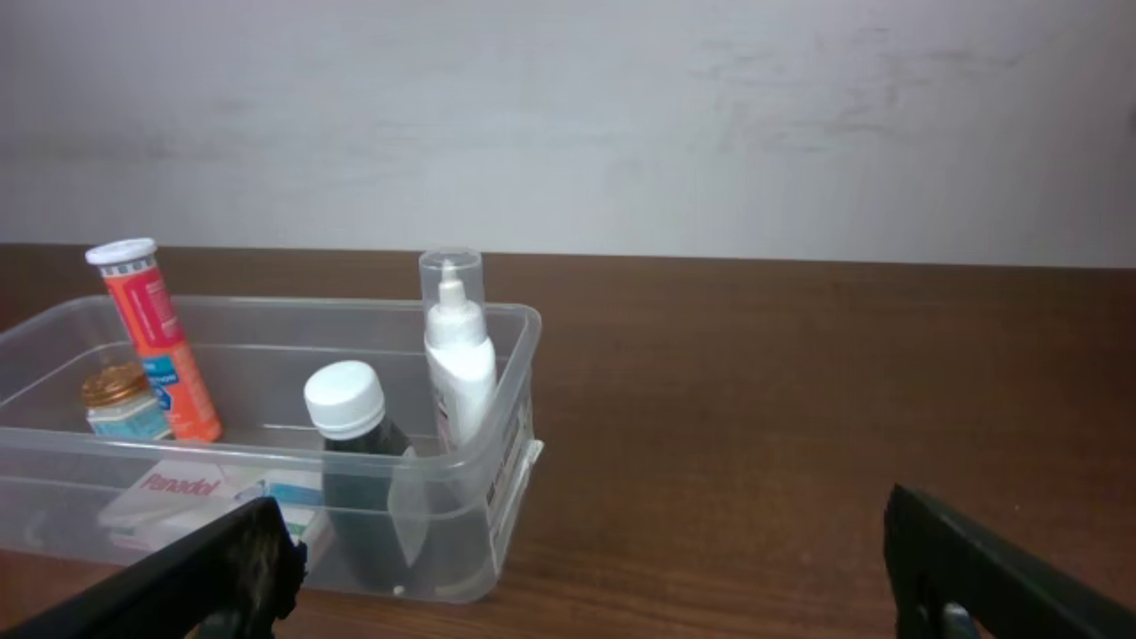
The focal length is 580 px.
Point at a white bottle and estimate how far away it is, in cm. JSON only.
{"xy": [458, 347], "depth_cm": 27.8}
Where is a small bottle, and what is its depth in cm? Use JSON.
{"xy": [125, 410], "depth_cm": 36.8}
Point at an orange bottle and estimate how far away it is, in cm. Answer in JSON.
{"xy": [125, 260], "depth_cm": 32.8}
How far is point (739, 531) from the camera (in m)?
0.300
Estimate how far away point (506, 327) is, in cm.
32.4
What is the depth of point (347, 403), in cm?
23.4
